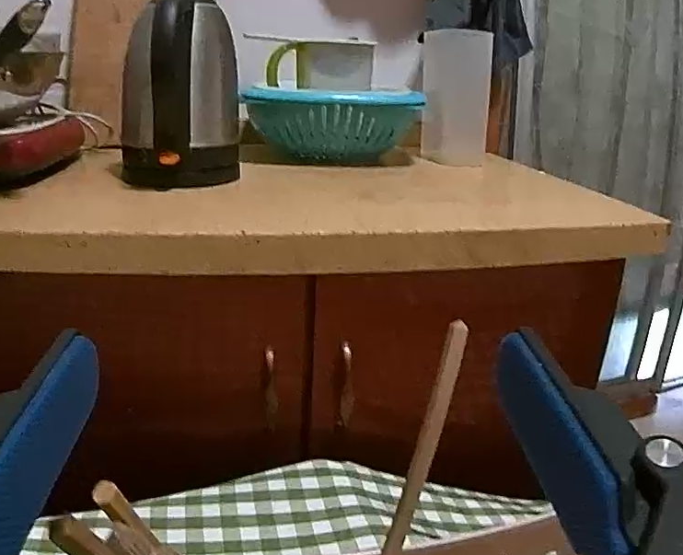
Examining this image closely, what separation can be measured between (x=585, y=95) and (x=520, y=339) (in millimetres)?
1554

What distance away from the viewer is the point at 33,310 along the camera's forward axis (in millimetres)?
476

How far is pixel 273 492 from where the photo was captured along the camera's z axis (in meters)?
0.466

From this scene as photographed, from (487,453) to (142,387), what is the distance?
406 millimetres

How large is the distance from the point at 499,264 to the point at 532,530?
338 millimetres

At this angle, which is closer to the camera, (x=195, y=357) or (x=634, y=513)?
(x=634, y=513)

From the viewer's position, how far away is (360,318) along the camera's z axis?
0.547 meters

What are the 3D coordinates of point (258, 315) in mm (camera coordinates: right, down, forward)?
(-77, 36, 524)

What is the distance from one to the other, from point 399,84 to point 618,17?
0.846m

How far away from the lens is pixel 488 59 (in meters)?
0.808

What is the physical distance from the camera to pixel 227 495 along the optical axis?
17.87 inches

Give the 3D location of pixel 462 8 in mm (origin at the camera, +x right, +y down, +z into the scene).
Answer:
(224, -470, 914)

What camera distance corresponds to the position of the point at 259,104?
763mm

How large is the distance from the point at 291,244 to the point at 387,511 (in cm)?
25.0

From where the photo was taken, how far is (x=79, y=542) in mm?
98

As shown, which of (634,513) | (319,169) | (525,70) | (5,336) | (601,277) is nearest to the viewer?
(634,513)

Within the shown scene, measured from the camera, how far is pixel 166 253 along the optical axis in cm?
46.9

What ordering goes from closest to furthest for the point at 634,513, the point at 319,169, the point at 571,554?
the point at 634,513, the point at 571,554, the point at 319,169

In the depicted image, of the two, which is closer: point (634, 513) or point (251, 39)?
point (634, 513)

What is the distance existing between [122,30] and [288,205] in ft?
1.783

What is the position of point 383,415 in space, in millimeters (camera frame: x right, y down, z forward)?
(46, 149, 598)

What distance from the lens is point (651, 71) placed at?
1441 millimetres
